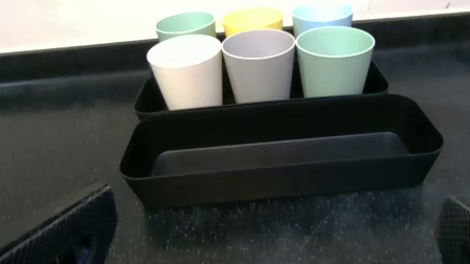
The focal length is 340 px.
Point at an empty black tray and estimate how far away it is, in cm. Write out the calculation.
Pixel: (282, 174)
Endpoints: (122, 162), (440, 136)
Apparent size = √((440 − 122)² + (162 − 136)²) = 319 px
Actual size ≈ 26.4 cm
Distance from the camera = focal length × actual size ÷ apparent size = 340 × 26.4 ÷ 319 = 28.1 cm
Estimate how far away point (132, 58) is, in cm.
49.7
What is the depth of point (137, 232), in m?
0.267
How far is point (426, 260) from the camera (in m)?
0.229
